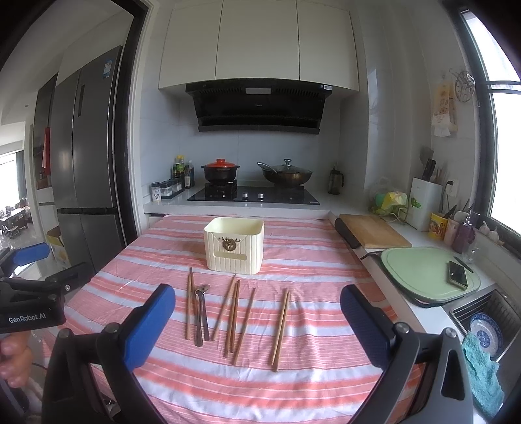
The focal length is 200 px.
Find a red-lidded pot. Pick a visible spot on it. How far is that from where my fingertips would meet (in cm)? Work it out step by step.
Where the fingertips would meet: at (258, 280), depth ≈ 12.9 cm
Red-lidded pot: at (219, 171), depth ≈ 117.1 cm
Forward = object depth - fingertip depth = 117.1 - 12.9 = 104.2 cm
Right of the fingertips ≈ -22.5 cm
Down from the fingertips ≈ -36.4 cm
Straight-line distance = sqrt(forward^2 + right^2 + down^2) = sqrt(104.2^2 + (-22.5)^2 + (-36.4)^2) = 112.6 cm
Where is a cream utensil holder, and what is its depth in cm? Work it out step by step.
Pixel: (234, 242)
Edges: (205, 244), (263, 246)
Size in pixels = sqrt((263 - 205)^2 + (246 - 244)^2) = 58 px
Actual size ≈ 16.3 cm
Depth = focal length * actual size / size in pixels = 200 * 16.3 / 58 = 56.2 cm
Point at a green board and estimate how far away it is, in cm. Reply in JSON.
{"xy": [420, 270], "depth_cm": 42.6}
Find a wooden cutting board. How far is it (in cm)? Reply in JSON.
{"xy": [373, 233], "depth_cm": 66.1}
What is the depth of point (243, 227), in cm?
63.7
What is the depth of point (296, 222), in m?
0.951
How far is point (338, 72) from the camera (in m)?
0.870
